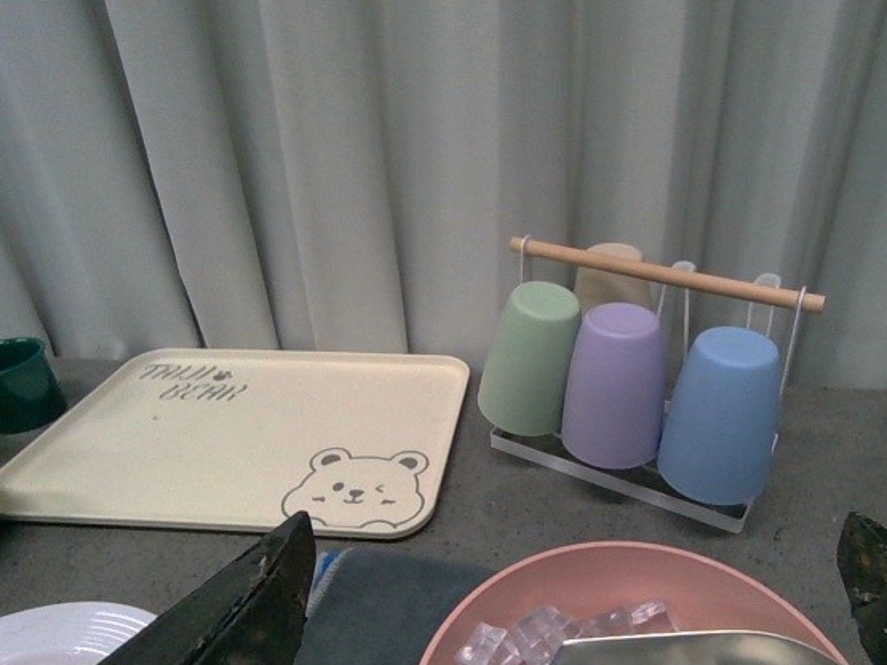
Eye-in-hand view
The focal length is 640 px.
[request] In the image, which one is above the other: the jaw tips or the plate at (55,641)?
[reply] the jaw tips
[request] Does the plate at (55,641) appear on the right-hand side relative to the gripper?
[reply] no
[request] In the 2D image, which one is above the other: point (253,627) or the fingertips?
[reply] the fingertips
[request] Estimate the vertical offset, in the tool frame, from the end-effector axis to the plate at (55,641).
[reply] down by 25.8 centimetres
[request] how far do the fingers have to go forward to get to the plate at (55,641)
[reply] 17.8 centimetres
